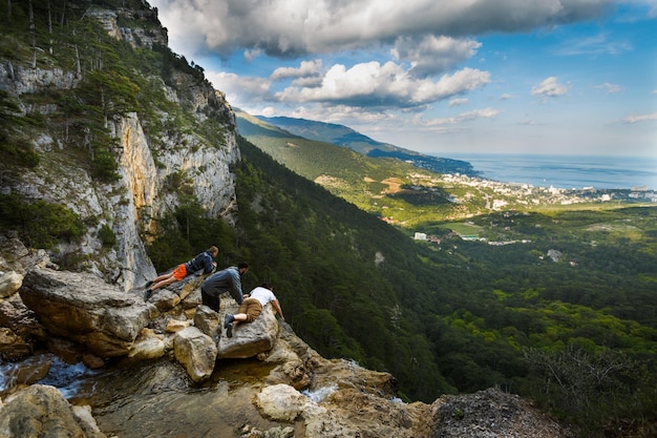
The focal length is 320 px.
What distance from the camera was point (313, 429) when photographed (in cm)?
736

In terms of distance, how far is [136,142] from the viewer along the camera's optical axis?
113 ft

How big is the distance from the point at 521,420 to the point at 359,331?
49355 millimetres

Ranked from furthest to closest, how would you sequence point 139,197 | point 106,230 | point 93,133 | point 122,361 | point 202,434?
point 139,197
point 93,133
point 106,230
point 122,361
point 202,434

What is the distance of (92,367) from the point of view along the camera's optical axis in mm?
8609

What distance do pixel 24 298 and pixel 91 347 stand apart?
84.7 inches

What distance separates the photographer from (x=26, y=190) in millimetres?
18984

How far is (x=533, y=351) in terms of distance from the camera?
30.5 metres

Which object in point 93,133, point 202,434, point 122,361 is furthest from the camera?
point 93,133

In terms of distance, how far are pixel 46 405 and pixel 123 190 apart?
1041 inches

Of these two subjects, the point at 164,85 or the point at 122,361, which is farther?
the point at 164,85

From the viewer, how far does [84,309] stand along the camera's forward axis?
8.41 m

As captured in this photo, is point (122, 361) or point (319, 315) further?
point (319, 315)

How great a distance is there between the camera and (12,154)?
19.4 m

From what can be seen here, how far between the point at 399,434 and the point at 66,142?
105 ft

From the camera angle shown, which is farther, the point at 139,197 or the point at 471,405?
the point at 139,197

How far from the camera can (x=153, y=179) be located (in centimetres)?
3922

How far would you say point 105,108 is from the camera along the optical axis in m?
30.2

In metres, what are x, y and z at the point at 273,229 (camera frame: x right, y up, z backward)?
(-12.08, -2.30, -69.62)

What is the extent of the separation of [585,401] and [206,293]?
56.0 feet

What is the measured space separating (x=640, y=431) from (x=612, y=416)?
1.15 meters

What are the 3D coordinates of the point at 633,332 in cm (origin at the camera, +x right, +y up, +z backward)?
(7287, -2709, -7588)

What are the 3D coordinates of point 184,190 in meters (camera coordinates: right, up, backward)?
(-22.44, 4.41, -49.38)
